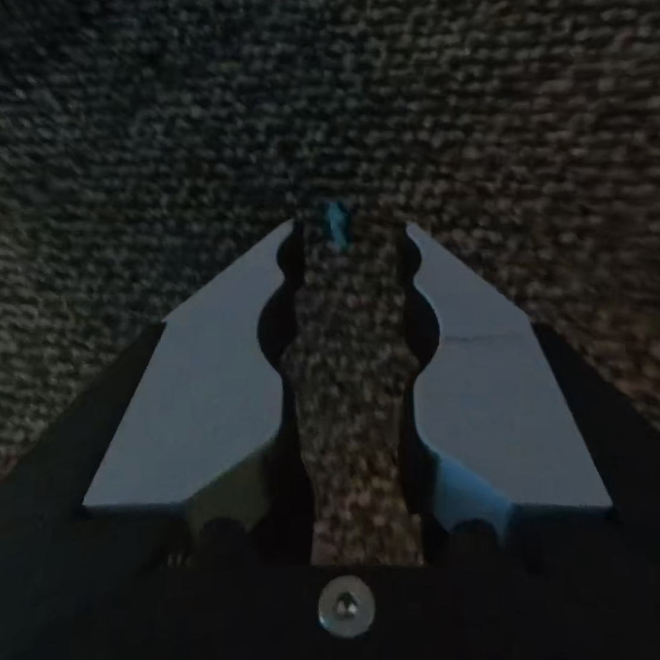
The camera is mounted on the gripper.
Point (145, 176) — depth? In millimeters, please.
201 millimetres
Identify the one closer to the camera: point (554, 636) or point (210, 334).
point (554, 636)
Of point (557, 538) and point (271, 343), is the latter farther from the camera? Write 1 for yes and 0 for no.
1
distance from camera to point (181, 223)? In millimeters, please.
199 millimetres
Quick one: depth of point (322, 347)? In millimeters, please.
190 millimetres
